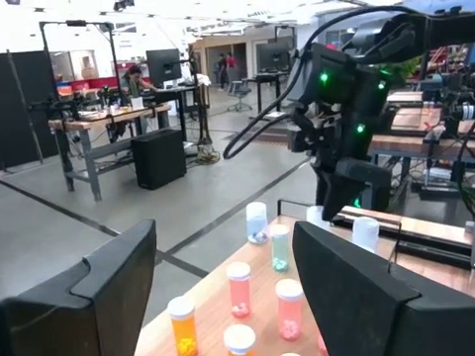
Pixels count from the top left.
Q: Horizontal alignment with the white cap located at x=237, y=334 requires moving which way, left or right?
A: Right.
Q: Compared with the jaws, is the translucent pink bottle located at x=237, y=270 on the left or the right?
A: Right.
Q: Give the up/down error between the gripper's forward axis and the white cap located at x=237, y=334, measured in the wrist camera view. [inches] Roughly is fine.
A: 6 inches down.
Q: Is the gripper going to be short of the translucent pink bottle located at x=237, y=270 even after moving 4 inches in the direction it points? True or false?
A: True.
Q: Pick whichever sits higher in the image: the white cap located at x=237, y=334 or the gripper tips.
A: The gripper tips.
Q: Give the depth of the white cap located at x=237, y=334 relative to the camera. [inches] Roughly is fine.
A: 11 inches.
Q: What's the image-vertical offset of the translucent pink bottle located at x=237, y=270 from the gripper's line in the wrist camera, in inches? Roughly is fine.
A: 6 inches down.
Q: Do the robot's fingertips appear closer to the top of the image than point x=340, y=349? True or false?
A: True.
